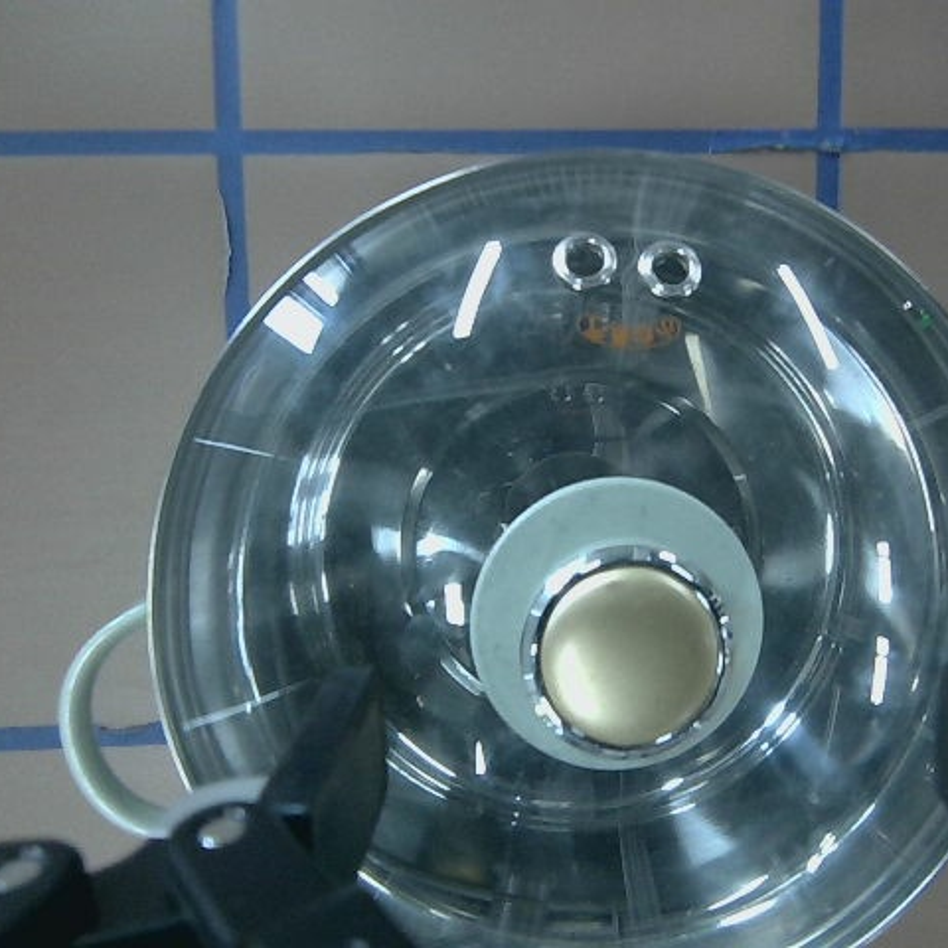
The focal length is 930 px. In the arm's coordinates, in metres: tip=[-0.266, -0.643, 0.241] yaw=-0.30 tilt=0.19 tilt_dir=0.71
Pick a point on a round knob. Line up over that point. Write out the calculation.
Round knob: pixel (629, 640)
Where the gripper would land: (636, 655)
Error right in the picture ≈ -0.002 m
Error up in the picture ≈ 0.003 m
Picture right, in the arm's axes = (cos(yaw), sin(yaw)) = (cos(-0.30), sin(-0.30)) = (0.955, -0.296)
Picture up, in the arm's axes = (-sin(yaw), cos(yaw)) = (0.296, 0.955)
Move = error right · picture right + error up · picture up = -0.002 · (0.955, -0.296) + 0.003 · (0.296, 0.955) = (-0.001, 0.003) m
New position = tip + move = (-0.266, -0.643) + (-0.001, 0.003) = (-0.267, -0.640) m
Distance to move = √((-0.001)² + 0.003²) = 0.003 m
Lined up to begin with (within 0.02 m)? 0.003 < 0.02, so yes
